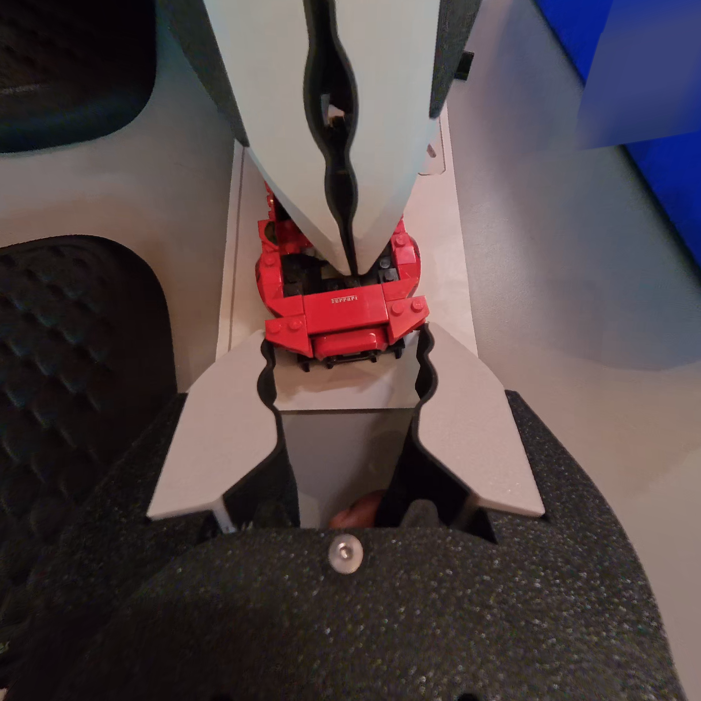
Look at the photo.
Query: From where this photo was taken, how far away is the red brick car located at [337, 303]?
[1] 7.3 cm
[2] 11.8 cm
Result: 2
Query: Could you work out the distance between the red brick car located at [337, 303] and the spot at [241, 73]?
[1] 4.2 cm
[2] 7.4 cm
Result: 2
Query: Check whether the distance from the camera to the spot at [108, 365] is below 17 cm.
[1] Yes
[2] No
Result: 1
Query: Of the spot at [2, 475] and the spot at [241, 73], is the latter farther from the camera?
[1] Yes
[2] No
Result: 2
